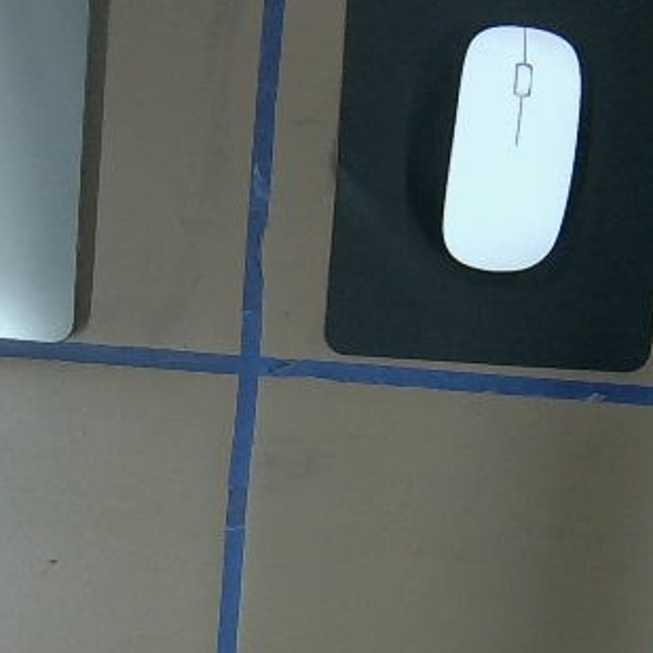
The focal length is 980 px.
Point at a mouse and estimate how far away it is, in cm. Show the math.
Location: (518, 98)
Edges: (497, 270), (530, 25)
Size in pixels = √((530 - 497)² + (270 - 25)²) = 247 px
Real size ≈ 11.4 cm
Depth = focal length · real size / size in pixels = 980 · 11.4 / 247 = 45.2 cm
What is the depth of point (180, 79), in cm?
47.7
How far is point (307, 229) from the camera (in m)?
0.489
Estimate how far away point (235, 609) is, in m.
0.519
